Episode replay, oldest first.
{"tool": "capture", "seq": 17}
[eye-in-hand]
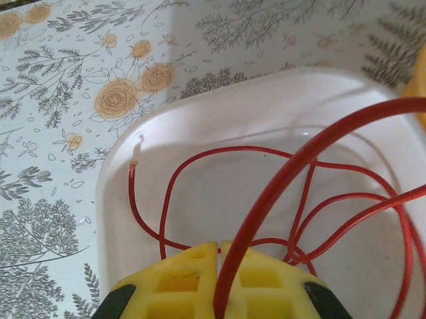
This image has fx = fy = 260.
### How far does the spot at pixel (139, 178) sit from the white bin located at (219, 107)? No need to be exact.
3 inches

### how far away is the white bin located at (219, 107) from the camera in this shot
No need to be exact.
6 inches

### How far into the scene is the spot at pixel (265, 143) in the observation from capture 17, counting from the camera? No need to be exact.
7 inches

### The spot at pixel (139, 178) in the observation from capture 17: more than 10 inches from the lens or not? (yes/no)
No

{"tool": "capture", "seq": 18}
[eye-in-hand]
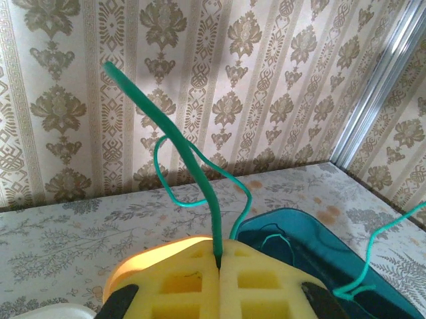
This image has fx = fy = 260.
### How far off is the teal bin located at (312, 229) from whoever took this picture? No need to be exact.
17 inches

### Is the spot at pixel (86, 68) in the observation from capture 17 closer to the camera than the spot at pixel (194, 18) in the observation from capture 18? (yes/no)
Yes

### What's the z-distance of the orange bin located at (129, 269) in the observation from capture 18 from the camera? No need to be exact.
12 inches

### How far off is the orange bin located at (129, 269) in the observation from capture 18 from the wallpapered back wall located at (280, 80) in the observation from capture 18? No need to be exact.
17 inches

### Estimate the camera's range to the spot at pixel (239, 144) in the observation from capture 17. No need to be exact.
7 inches

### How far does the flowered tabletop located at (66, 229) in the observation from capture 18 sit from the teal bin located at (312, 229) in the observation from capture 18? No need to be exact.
15 inches

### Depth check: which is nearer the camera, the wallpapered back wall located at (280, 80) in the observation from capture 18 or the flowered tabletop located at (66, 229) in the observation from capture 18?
The flowered tabletop

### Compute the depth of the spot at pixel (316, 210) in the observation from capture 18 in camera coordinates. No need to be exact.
22 inches

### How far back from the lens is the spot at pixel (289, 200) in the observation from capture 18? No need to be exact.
22 inches

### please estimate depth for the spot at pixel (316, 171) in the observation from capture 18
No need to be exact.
27 inches

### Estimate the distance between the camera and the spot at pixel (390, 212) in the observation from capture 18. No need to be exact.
23 inches

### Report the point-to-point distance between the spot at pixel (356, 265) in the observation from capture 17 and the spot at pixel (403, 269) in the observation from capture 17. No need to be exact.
1 inch

